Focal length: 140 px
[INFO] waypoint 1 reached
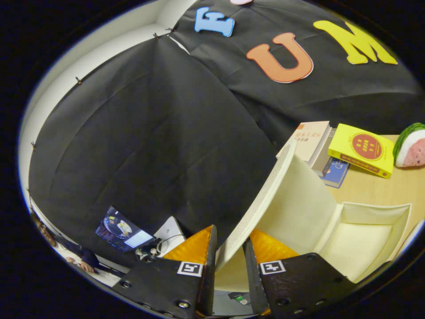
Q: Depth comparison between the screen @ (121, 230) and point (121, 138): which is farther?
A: point (121, 138)
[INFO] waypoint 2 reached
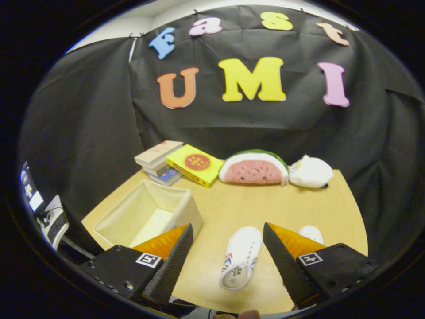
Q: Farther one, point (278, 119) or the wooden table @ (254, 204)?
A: point (278, 119)
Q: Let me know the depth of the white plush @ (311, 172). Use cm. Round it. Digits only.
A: 45
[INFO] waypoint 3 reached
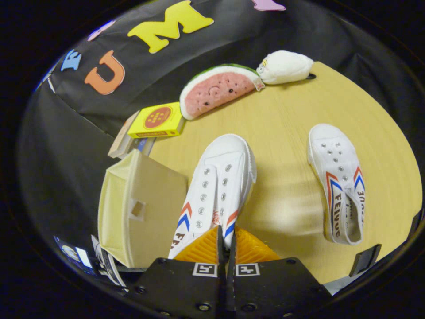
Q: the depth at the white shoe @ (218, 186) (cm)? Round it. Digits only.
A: 15
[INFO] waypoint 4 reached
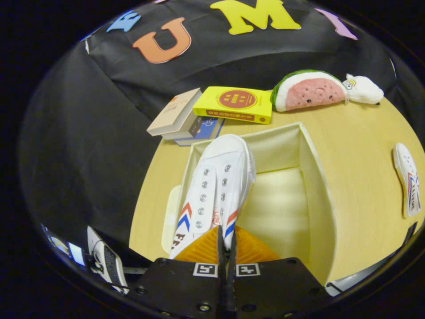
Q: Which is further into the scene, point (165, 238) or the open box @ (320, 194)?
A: point (165, 238)
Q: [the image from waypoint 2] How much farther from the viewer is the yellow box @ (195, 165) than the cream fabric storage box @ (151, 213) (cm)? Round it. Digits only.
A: 20
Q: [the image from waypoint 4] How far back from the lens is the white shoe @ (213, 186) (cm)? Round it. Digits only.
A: 15
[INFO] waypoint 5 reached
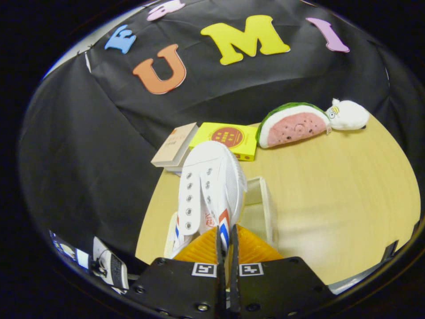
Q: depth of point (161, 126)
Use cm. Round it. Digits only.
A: 90
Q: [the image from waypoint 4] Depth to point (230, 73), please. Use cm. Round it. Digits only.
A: 58
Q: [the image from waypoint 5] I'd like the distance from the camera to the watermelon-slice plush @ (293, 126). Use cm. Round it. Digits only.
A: 42
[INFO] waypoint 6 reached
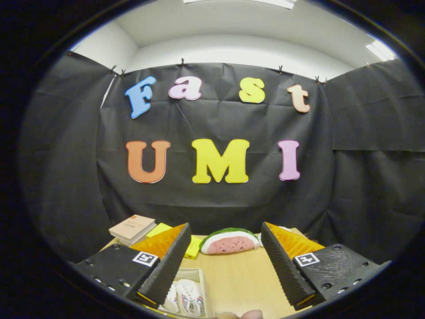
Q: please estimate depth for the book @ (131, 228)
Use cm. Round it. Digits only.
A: 59
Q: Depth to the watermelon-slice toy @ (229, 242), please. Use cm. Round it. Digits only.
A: 55
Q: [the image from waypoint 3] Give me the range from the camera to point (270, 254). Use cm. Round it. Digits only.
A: 7
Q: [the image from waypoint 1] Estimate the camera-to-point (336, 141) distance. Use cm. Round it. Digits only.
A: 37
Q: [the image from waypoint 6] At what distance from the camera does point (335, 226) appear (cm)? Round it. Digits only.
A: 70
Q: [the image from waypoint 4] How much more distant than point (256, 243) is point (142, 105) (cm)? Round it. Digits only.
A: 72
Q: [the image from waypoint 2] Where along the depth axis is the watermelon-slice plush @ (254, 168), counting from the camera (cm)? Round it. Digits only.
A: 54
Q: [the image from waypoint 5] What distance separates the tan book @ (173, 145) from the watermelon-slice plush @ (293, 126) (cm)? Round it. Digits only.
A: 51
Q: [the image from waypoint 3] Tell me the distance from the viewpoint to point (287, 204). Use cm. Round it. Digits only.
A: 20
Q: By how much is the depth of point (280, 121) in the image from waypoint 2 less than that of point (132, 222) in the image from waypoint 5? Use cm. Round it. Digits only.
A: 12
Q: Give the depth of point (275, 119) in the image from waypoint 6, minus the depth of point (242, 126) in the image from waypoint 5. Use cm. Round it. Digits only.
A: 30
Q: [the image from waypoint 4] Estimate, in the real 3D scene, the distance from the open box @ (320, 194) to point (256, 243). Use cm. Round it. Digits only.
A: 12
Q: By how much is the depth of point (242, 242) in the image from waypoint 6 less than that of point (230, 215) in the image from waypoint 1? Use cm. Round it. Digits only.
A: 38
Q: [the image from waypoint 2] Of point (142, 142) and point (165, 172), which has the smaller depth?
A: point (165, 172)
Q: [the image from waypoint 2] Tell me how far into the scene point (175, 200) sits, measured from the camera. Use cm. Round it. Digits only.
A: 40
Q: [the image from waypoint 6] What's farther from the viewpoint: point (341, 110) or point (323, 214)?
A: point (323, 214)
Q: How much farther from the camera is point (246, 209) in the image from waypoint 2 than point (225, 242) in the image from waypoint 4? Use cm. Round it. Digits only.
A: 35
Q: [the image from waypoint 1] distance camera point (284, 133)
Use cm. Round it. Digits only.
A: 85
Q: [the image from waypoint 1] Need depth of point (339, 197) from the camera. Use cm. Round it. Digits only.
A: 32
